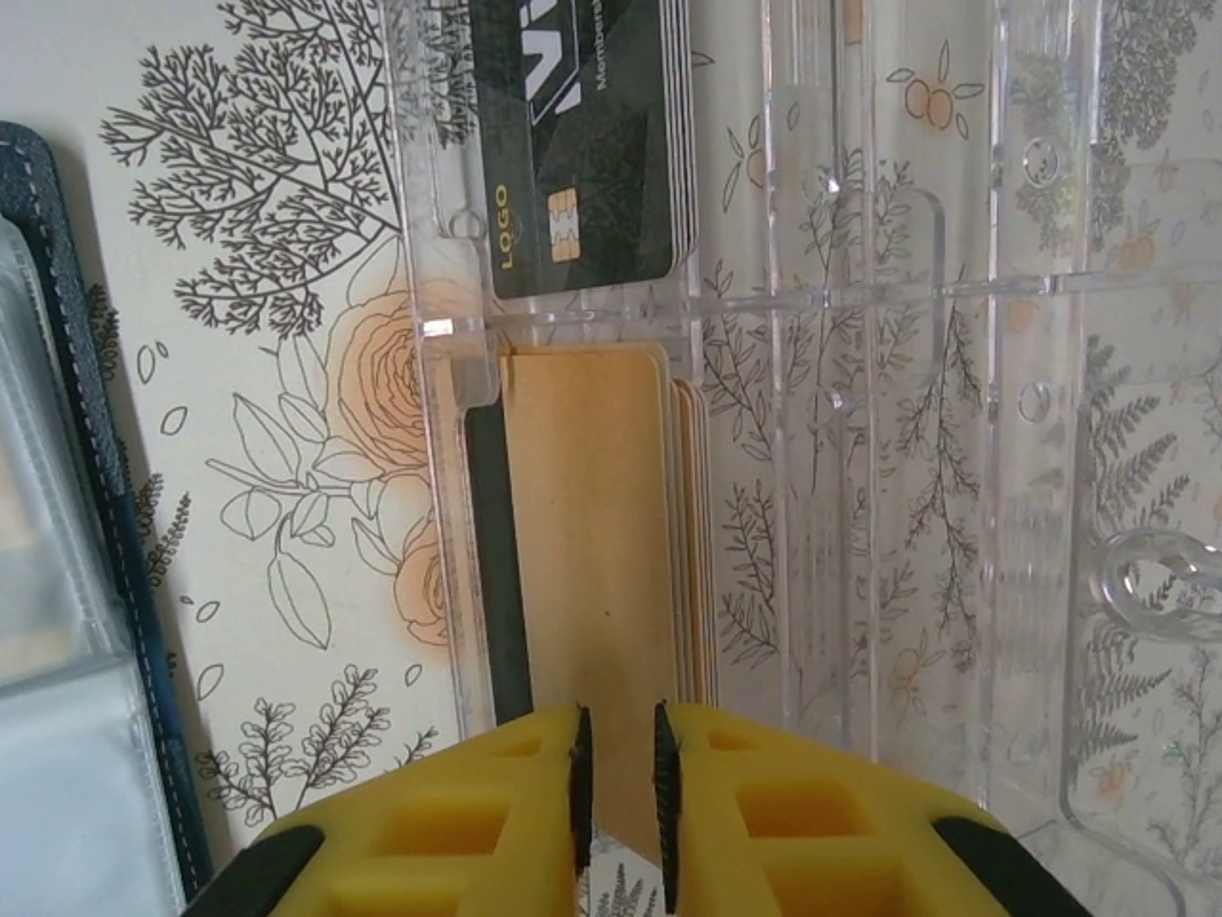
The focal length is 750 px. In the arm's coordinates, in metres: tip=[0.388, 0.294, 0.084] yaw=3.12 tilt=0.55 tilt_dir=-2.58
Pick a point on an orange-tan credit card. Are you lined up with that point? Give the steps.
Orange-tan credit card: pixel (592, 554)
Spot straight below the gripper: (495, 614)
Error right in the image ≈ 0.011 m
Error up in the image ≈ 0.015 m
Image right, in the arm's axes = (cos(yaw), sin(yaw)) = (cos(3.12), sin(3.12)) = (-1.000, 0.022)
Image up, in the arm's axes = (-sin(yaw), cos(yaw)) = (-0.022, -1.000)
Move = error right × image right + error up × image up = 0.011 × (-1.000, 0.022) + 0.015 × (-0.022, -1.000) = (-0.011, -0.015) m
New position = tip + move = (0.388, 0.294) + (-0.011, -0.015) = (0.377, 0.279) m
Distance to move = √((-0.011)² + (-0.015)²) = 0.019 m
Lined up (within 0.02 m)? 0.019 < 0.02, so yes
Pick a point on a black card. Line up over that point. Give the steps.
Black card: pixel (575, 153)
Spot straight below the gripper: (495, 614)
Error right in the image ≈ 0.011 m
Error up in the image ≈ 0.079 m
Image right, in the arm's axes = (cos(yaw), sin(yaw)) = (cos(3.12), sin(3.12)) = (-1.000, 0.022)
Image up, in the arm's axes = (-sin(yaw), cos(yaw)) = (-0.022, -1.000)
Move = error right × image right + error up × image up = 0.011 × (-1.000, 0.022) + 0.079 × (-0.022, -1.000) = (-0.013, -0.079) m
New position = tip + move = (0.388, 0.294) + (-0.013, -0.079) = (0.375, 0.215) m
Distance to move = √((-0.013)² + (-0.079)²) = 0.080 m
Lined up to begin with (within 0.02 m)? 0.080 ≥ 0.02, so no
